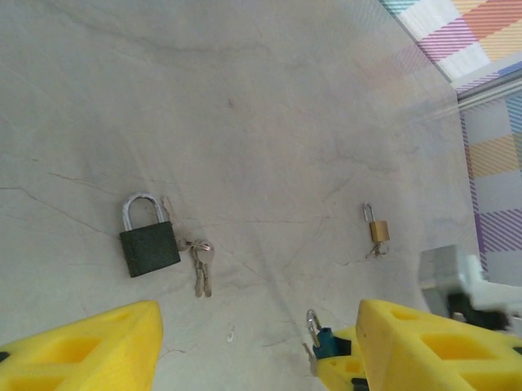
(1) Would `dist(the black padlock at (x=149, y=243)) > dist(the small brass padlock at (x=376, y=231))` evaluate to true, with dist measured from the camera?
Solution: No.
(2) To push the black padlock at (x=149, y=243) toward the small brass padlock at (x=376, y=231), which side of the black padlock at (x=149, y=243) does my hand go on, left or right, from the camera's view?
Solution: Left.
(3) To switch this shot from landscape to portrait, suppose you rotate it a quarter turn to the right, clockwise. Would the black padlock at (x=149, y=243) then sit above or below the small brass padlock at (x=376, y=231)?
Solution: Above.
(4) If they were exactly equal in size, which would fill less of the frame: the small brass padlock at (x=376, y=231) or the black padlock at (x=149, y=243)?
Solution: The small brass padlock.
